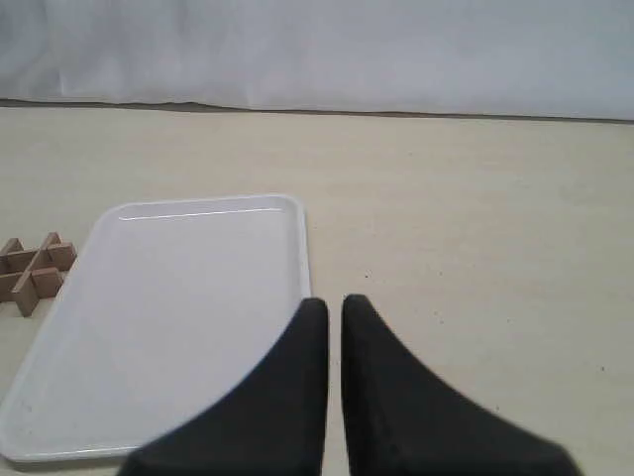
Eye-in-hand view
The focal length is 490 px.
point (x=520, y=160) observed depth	0.564 meters
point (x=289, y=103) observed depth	0.671 meters
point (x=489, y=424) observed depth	0.063 meters
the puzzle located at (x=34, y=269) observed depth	0.401 meters
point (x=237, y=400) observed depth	0.071 meters
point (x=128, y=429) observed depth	0.295 meters
